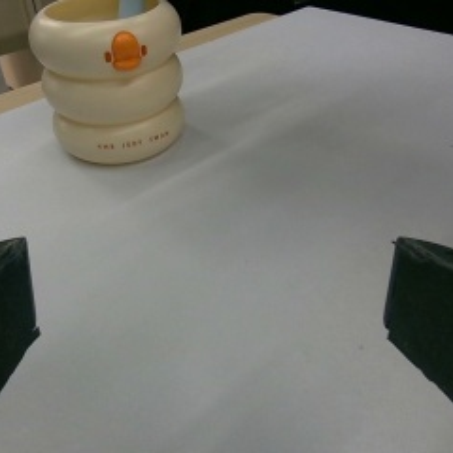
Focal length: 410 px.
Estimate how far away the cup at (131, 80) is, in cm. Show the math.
Real span ≈ 9.7 cm
Opposite edges: (42, 84), (182, 78)
Span in the image = √((182 - 42)² + (84 - 78)²) = 140 px
Depth = focal length × real span / span in the image = 410 × 9.7 / 140 = 28.4 cm
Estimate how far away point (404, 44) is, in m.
0.468
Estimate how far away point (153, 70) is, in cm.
27.4
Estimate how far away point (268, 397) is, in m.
0.177
